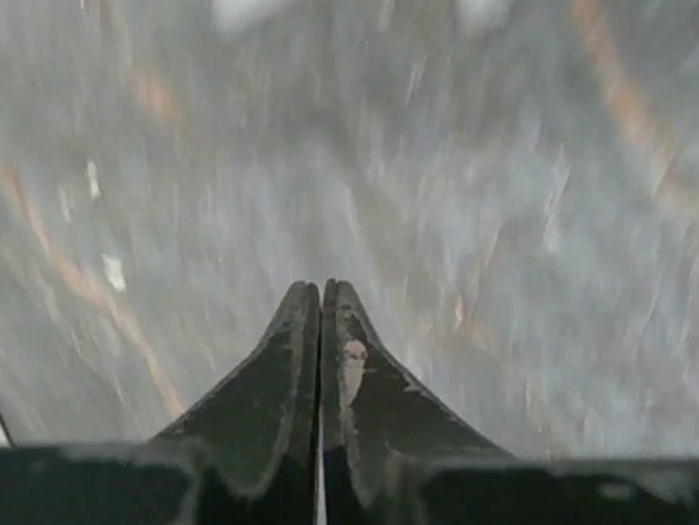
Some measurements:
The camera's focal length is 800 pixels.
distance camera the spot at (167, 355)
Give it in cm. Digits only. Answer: 39.2
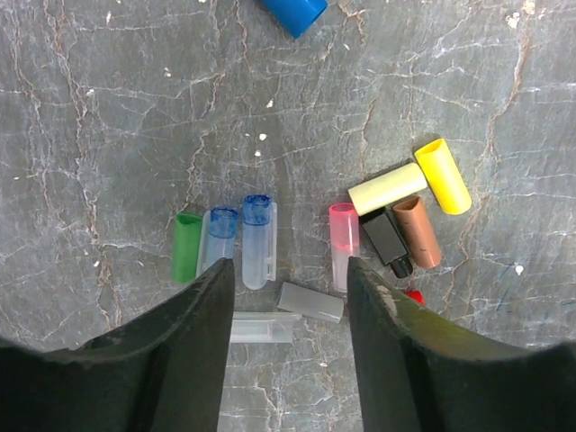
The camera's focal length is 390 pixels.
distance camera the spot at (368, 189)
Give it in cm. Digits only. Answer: 16.0
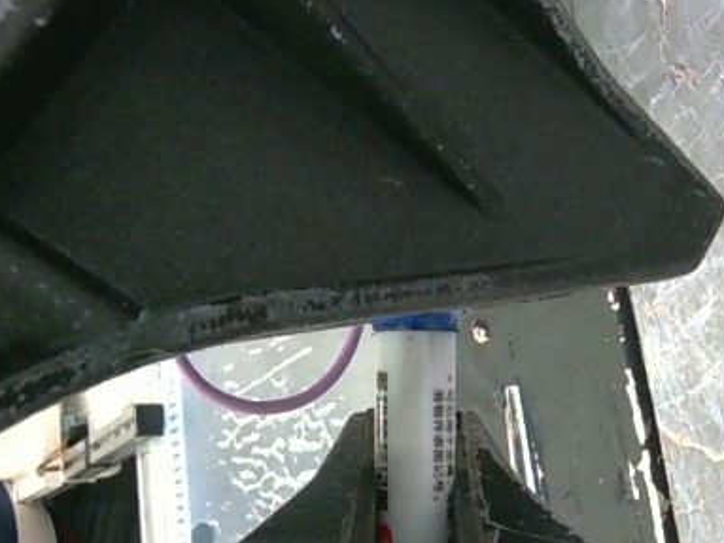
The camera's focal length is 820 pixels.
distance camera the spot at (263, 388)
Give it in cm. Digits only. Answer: 57.5
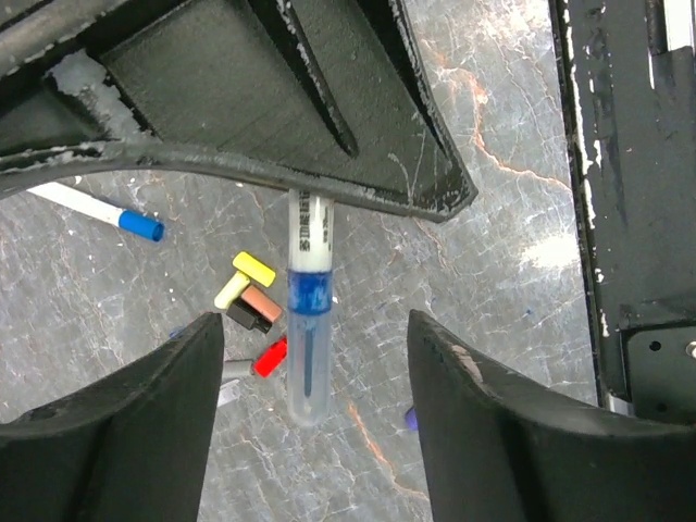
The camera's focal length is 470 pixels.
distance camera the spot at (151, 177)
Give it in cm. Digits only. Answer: 34.6
